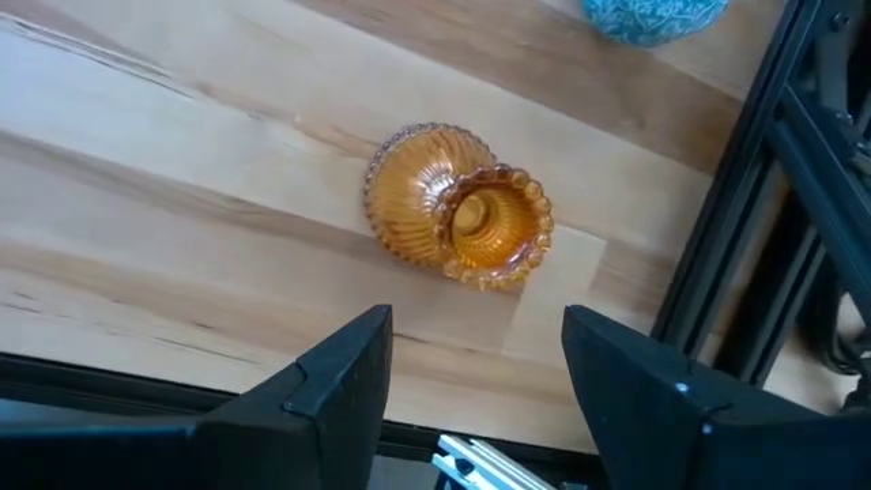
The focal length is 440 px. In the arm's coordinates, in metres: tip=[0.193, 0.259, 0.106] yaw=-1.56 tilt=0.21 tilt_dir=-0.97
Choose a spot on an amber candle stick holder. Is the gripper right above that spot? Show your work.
Amber candle stick holder: pixel (457, 208)
Where the gripper would land: (458, 282)
Error right in the image ≈ 0.000 m
Error up in the image ≈ 0.023 m
Image right, in the arm's axes = (cos(yaw), sin(yaw)) = (cos(-1.56), sin(-1.56)) = (0.011, -1.000)
Image up, in the arm's axes = (-sin(yaw), cos(yaw)) = (1.000, 0.011)
Move = error right × image right + error up × image up = 0.000 × (0.011, -1.000) + 0.023 × (1.000, 0.011) = (0.023, 0.000) m
Goal = tip + move = (0.193, 0.259) + (0.023, 0.000) = (0.216, 0.259) m
Length of the move = √(0.023² + 0.000²) = 0.023 m
Lined up (within 0.02 m)? 0.023 ≥ 0.02, so no
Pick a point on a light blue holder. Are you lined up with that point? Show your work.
Light blue holder: pixel (643, 22)
Where the gripper would land: (458, 282)
Error right in the image ≈ 0.091 m
Error up in the image ≈ 0.092 m
Image right, in the arm's axes = (cos(yaw), sin(yaw)) = (cos(-1.56), sin(-1.56)) = (0.011, -1.000)
Image up, in the arm's axes = (-sin(yaw), cos(yaw)) = (1.000, 0.011)
Move = error right × image right + error up × image up = 0.091 × (0.011, -1.000) + 0.092 × (1.000, 0.011) = (0.093, -0.090) m
Goal = tip + move = (0.193, 0.259) + (0.093, -0.090) = (0.286, 0.169) m
Length of the move = √(0.093² + (-0.090)²) = 0.129 m
Lined up (within 0.02 m)? 0.129 ≥ 0.02, so no
